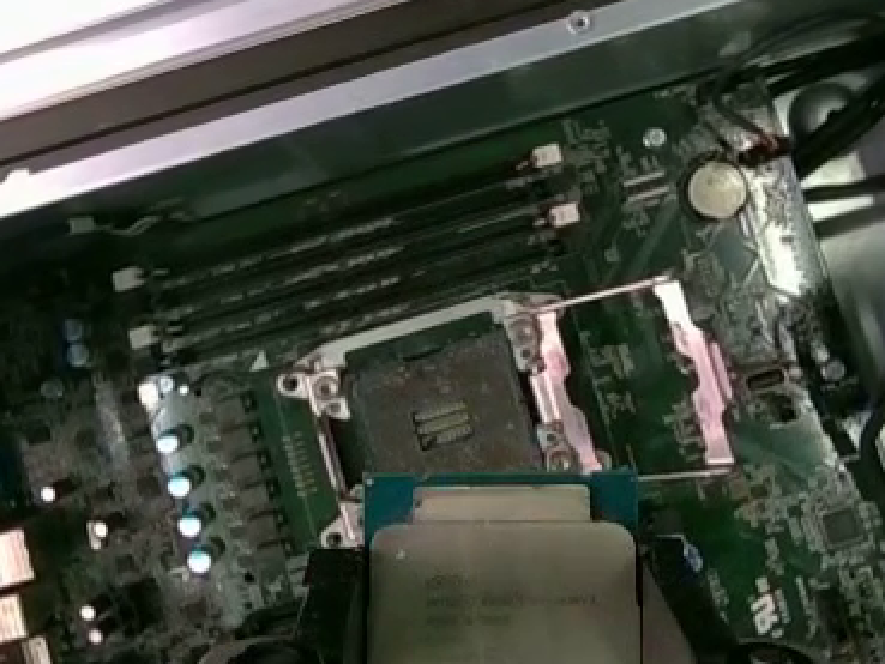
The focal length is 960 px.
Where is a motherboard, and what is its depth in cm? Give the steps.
Pixel: (586, 288)
Endpoints: (30, 546), (850, 369)
Size in the image = √((850 − 30)² + (546 − 369)²) = 839 px
Actual size ≈ 28.4 cm
Distance from the camera = focal length × actual size ÷ size in the image = 960 × 28.4 ÷ 839 = 32.5 cm
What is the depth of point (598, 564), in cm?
15.1
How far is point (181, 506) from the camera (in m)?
0.33
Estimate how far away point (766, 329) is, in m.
0.33
